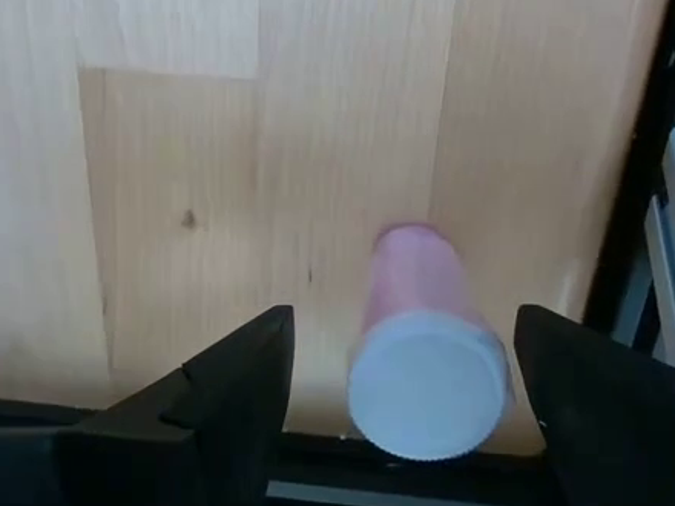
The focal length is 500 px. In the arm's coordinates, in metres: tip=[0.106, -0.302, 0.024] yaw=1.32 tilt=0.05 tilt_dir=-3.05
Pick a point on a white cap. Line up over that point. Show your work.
White cap: pixel (422, 345)
Going straight down, the gripper lands at: (403, 330)
Offset right in the picture ≈ 0.000 m
Offset up in the picture ≈ 0.011 m (measured parallel to the ground, though from here the point appears below the landing spot)
Picture right, in the arm's axes = (cos(yaw), sin(yaw)) = (cos(1.32), sin(1.32)) = (0.248, 0.969)
Picture up, in the arm's axes = (-sin(yaw), cos(yaw)) = (-0.969, 0.248)
Move = offset right × picture right + offset up × picture up = 0.000 × (0.248, 0.969) + 0.011 × (-0.969, 0.248) = (-0.011, 0.003) m
Target = tip + move = (0.106, -0.302) + (-0.011, 0.003) = (0.095, -0.299) m
Distance to move = √((-0.011)² + 0.003²) = 0.011 m
Lined up already (within 0.02 m)? 0.011 < 0.02, so yes
